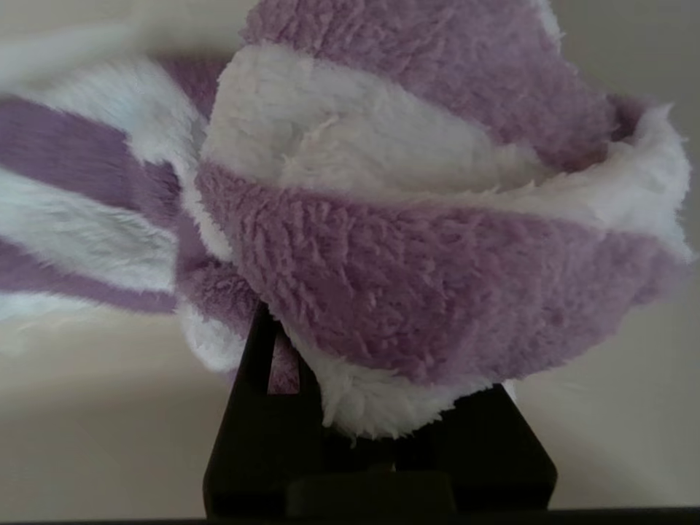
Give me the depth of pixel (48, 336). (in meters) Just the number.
0.177

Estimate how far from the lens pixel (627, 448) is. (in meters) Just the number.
0.153

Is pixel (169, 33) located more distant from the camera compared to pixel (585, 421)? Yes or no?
no

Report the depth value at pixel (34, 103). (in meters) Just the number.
0.138

